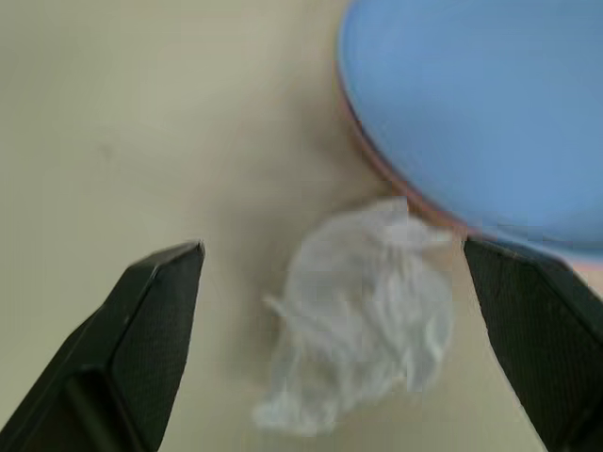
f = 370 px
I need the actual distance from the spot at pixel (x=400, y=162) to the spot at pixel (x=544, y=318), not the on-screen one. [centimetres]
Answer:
10.1 centimeters.
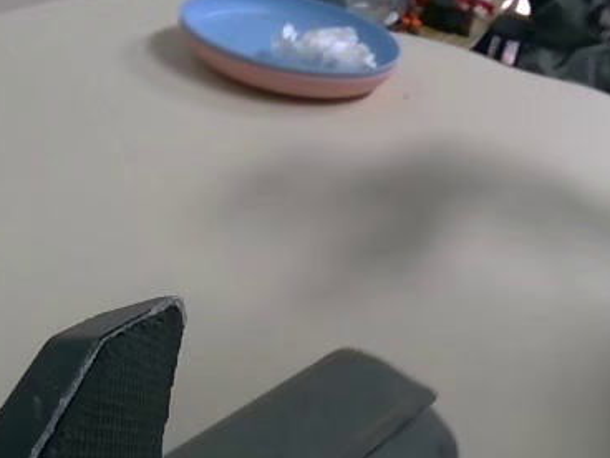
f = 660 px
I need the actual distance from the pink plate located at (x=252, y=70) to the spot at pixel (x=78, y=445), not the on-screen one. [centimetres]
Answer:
45.5 centimeters.
